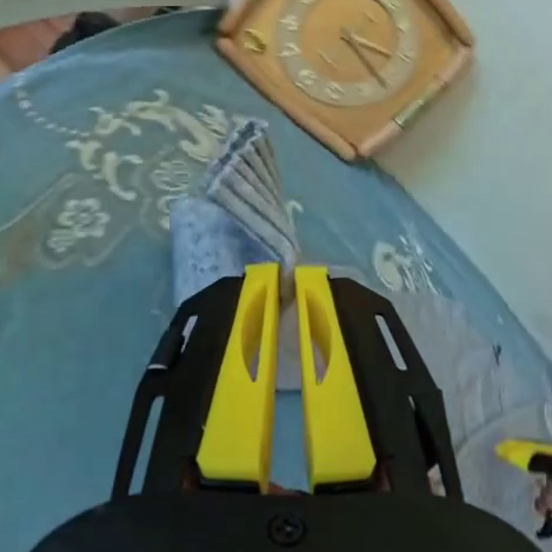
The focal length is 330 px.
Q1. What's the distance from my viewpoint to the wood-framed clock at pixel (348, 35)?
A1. 40.5 cm

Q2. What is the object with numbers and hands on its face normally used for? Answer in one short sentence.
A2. It is used to tell the time.

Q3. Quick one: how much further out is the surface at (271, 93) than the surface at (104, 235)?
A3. 24.0 cm

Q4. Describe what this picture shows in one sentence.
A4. A black gripper with yellow fingers is at a pleated blue and white cloth on a blue patterned tablecloth, with a wood-framed clock nearby.

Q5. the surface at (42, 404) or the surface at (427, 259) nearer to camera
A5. The surface at (42, 404)

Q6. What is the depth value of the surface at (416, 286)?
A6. 42.9 cm

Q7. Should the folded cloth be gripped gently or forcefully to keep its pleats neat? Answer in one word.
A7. Gently

